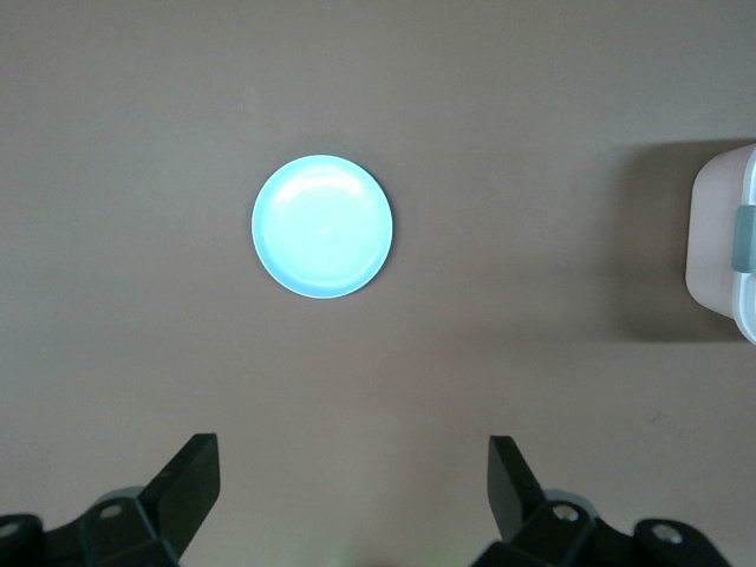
Q: Teleop here, how wide is the blue plate seen at x=321, y=226 so I can set the jaws? Tell me briefly.
A: Probably around 18.7 cm.
Q: Tell me the distance from the viewpoint to the white lidded container seen at x=723, y=241. Tell me briefly.
A: The white lidded container seen at x=723, y=241 sits about 48.9 cm away.
